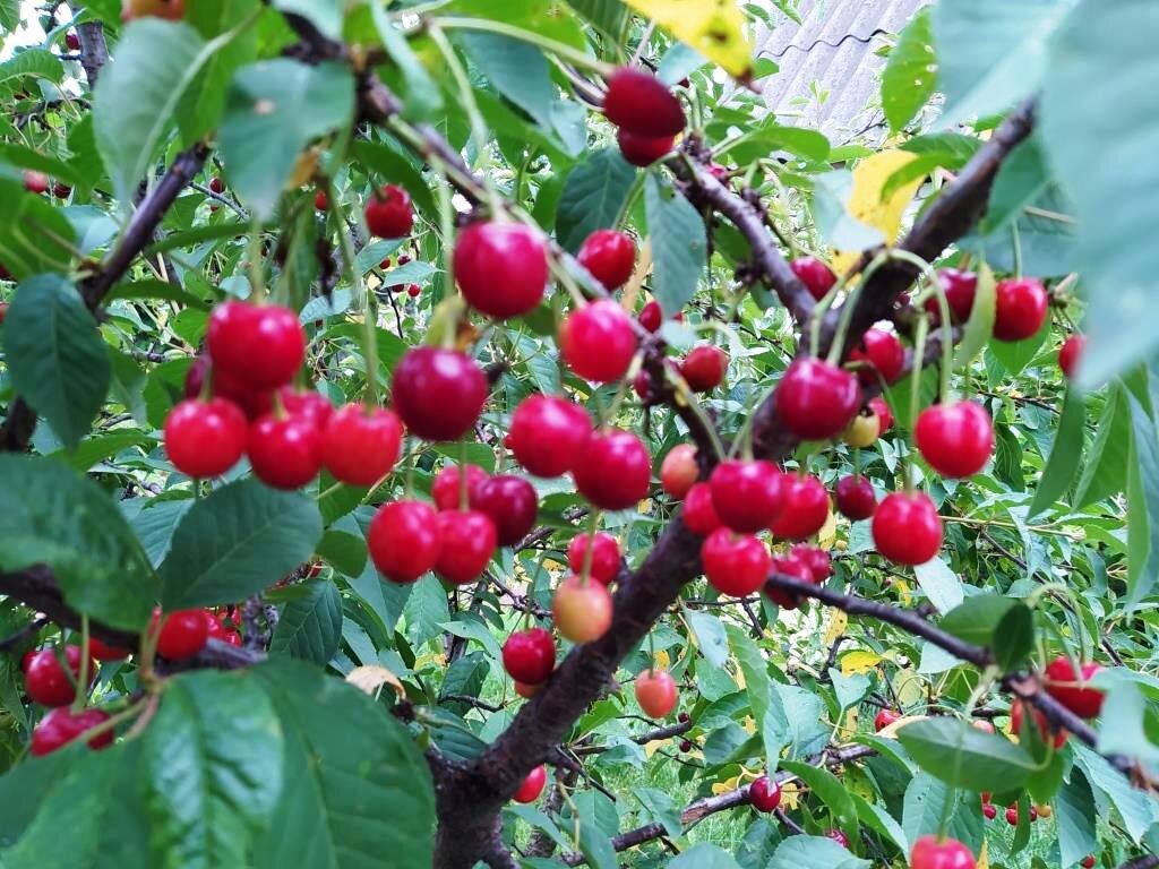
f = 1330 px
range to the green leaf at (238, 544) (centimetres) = 32
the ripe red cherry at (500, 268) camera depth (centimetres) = 25
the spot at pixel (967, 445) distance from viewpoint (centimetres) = 31
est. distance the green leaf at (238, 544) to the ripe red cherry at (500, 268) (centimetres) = 11
